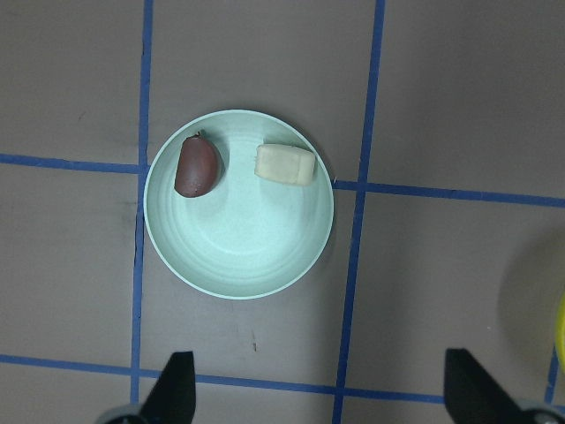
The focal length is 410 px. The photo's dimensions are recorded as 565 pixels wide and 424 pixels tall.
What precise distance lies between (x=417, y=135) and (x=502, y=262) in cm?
17.1

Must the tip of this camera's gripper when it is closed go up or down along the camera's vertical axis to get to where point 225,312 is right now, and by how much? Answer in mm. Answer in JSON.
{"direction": "down", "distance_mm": 58}

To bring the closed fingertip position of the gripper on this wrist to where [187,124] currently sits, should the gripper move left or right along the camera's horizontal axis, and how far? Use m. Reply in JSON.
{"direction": "left", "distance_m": 0.113}

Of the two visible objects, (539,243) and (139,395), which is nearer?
(539,243)

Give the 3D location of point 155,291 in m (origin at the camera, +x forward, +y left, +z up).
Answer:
(0.470, 0.150, -0.093)

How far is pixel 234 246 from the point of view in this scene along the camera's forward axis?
0.456 metres

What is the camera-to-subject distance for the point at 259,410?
48.4cm

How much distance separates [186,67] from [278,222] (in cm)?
19.3

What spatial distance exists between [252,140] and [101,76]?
177 millimetres

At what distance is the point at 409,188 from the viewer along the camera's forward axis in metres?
0.446

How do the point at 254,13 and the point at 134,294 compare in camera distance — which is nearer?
the point at 254,13

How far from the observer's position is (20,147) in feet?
1.487

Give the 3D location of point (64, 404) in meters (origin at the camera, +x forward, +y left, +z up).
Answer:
(0.491, 0.267, -0.233)

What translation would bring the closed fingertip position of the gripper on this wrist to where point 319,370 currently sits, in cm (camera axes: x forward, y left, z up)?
(31.5, -2.6, -12.7)

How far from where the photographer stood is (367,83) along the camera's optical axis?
0.433 m

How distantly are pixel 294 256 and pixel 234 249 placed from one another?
0.068 meters

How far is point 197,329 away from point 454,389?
379 millimetres

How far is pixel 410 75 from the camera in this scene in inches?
16.98

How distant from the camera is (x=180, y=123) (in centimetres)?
44.5

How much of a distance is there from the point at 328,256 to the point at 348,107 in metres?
0.165

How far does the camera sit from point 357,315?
46.6 cm

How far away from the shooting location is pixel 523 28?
1.387ft

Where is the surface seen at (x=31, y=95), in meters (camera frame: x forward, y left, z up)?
(0.446, 0.279, 0.126)

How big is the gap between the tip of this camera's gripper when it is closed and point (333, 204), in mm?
275

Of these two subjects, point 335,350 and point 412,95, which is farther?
point 335,350
